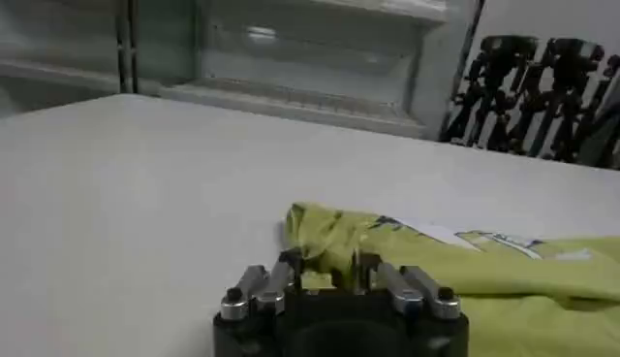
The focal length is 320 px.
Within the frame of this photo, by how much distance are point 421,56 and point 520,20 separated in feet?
1.576

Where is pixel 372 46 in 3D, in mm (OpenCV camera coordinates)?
(253, -562, 1313)

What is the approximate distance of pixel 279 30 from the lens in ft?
4.263

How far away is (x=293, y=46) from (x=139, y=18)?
22.82 inches

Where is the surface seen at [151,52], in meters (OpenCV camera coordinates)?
(-0.519, -0.422, 1.034)

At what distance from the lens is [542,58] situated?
1.195 metres

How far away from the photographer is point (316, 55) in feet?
4.382

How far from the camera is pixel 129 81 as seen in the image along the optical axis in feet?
3.105

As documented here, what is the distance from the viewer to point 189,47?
50.91 inches

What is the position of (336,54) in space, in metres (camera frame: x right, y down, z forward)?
(0.107, -0.533, 1.331)

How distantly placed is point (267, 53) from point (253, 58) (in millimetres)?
66

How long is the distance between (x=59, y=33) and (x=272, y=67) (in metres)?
0.867

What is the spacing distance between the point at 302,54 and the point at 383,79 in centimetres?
35.6

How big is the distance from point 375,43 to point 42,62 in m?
1.260

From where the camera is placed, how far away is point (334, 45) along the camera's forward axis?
4.318ft

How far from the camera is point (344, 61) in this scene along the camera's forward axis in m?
1.341

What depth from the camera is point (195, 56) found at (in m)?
1.331

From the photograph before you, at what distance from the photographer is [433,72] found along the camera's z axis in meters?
1.206
